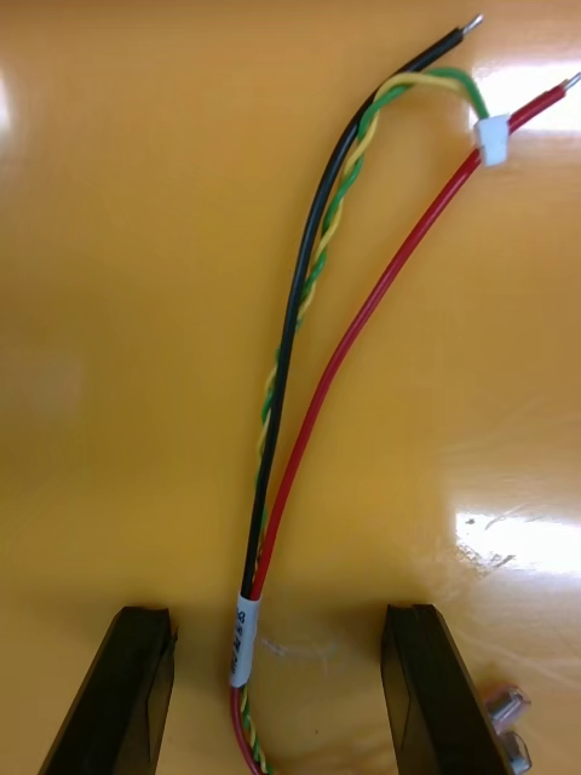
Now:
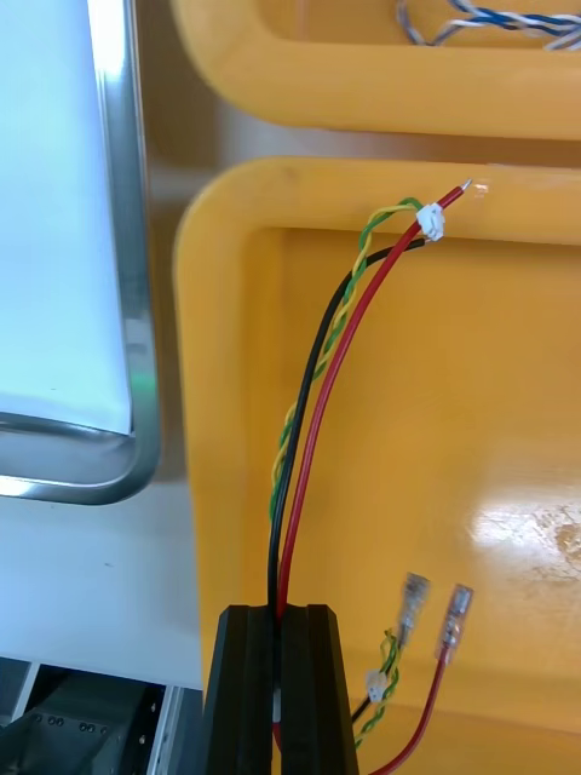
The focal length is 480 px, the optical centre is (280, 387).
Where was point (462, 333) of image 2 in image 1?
out of view
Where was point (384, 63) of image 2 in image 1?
out of view
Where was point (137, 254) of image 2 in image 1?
out of view
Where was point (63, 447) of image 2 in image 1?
out of view
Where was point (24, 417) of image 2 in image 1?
out of view
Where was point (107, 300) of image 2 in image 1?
out of view
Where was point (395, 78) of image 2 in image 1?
out of view
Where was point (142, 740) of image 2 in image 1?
out of view
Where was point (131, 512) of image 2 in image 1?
out of view
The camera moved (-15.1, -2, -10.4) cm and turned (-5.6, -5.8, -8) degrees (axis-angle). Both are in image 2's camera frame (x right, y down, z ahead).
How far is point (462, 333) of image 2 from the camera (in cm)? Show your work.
In image 1: out of view, so can't triangulate
Estimated depth ≈ 18.2 cm
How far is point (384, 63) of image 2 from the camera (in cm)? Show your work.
In image 1: out of view, so can't triangulate
Estimated depth ≈ 9.5 cm
